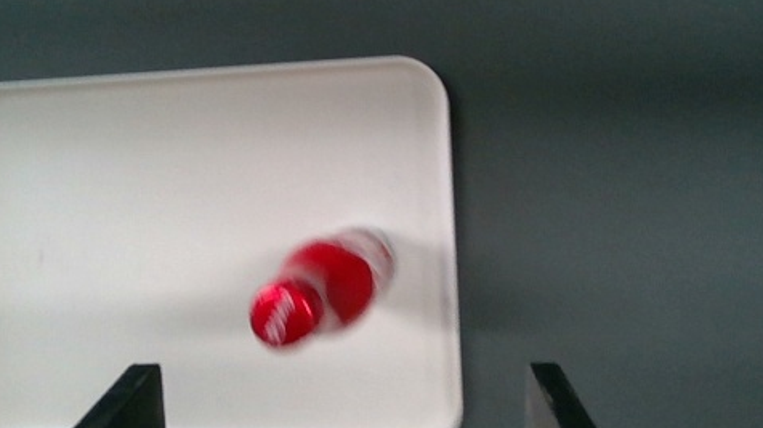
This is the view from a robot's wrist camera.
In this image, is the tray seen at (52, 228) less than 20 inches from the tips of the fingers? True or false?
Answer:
True.
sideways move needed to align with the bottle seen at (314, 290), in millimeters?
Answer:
Left: 18 millimeters.
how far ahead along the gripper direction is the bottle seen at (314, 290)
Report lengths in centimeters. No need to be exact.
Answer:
11 centimeters.
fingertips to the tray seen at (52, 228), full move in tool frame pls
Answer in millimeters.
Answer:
Left: 232 millimeters, then down: 33 millimeters, then forward: 296 millimeters.
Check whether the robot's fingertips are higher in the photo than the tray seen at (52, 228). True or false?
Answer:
False.
